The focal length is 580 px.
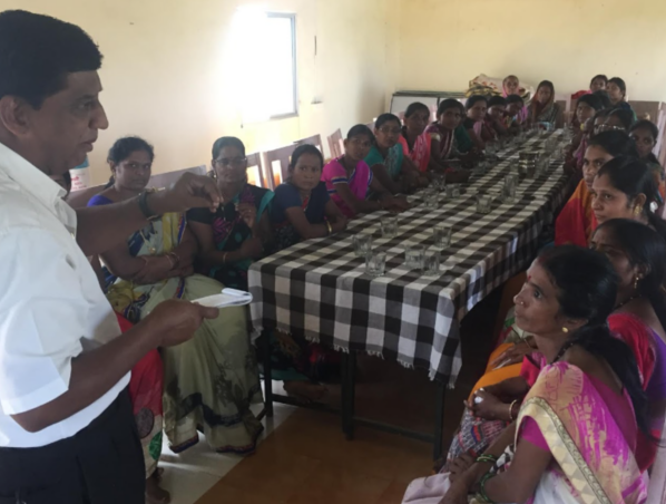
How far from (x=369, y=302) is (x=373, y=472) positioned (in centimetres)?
59

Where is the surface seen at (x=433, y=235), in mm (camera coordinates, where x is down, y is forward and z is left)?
(-60, 2136, -374)

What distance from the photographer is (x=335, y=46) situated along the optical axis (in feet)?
20.3

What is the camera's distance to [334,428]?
2.15 meters

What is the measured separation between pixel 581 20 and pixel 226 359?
6.88 meters

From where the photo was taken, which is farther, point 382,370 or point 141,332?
point 382,370

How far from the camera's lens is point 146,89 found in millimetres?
3909

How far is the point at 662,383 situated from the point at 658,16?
23.2 feet

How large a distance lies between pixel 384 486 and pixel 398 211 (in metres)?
1.20

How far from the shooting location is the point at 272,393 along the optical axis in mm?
2240

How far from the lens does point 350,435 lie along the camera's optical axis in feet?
6.84

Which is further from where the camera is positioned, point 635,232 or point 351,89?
point 351,89

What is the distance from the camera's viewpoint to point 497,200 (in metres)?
2.74

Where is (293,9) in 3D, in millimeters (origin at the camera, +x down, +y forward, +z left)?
(-2186, 5163, 357)

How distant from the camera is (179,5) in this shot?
3958 mm

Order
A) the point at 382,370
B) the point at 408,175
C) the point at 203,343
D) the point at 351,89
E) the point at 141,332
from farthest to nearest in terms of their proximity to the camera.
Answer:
the point at 351,89 > the point at 408,175 > the point at 382,370 > the point at 203,343 > the point at 141,332

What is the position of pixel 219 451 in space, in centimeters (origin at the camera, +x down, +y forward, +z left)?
(69, 201, 39)

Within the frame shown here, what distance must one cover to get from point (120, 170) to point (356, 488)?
54.0 inches

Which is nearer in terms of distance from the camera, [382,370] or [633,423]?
[633,423]

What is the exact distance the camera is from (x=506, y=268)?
2.20 meters

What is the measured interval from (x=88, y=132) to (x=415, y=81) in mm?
7460

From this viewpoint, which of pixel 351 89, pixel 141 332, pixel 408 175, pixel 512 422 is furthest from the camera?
pixel 351 89

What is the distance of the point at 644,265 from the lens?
55.7 inches
